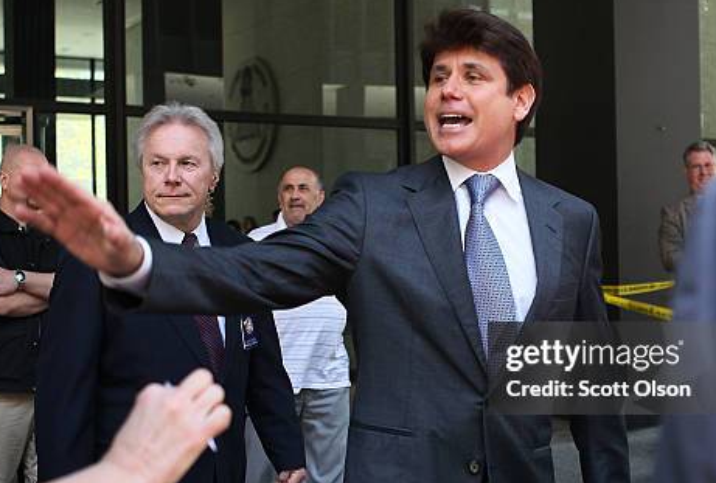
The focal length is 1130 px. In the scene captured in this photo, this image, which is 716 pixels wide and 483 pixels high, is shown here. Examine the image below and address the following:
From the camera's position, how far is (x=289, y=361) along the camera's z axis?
17.5 ft

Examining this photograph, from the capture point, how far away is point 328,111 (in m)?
10.3

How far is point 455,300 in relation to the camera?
7.67ft

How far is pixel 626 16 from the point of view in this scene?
7.70m

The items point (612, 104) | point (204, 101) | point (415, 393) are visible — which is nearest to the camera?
point (415, 393)

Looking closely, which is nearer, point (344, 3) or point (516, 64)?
point (516, 64)

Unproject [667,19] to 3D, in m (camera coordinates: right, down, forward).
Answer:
(2.17, -1.56, 7.93)

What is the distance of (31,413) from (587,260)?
2917 mm

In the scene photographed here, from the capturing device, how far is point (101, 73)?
932 centimetres

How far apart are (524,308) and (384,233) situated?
0.34m

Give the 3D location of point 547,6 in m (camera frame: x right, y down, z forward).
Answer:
(1.35, -1.67, 8.07)

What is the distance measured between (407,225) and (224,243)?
0.96 meters

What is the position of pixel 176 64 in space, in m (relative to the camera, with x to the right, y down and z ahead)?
(-1.53, -1.49, 9.66)

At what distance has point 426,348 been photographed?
2350 mm

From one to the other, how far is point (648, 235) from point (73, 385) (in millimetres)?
5934

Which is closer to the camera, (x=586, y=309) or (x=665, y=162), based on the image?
(x=586, y=309)

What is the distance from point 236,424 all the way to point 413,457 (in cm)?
82

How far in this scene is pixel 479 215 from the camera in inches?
98.1

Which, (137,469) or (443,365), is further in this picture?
(443,365)

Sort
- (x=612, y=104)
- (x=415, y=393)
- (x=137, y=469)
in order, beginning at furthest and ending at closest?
(x=612, y=104) > (x=415, y=393) > (x=137, y=469)

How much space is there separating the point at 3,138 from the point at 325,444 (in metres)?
4.88

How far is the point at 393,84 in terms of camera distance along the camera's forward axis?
10623mm

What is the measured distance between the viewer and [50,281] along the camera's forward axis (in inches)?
182
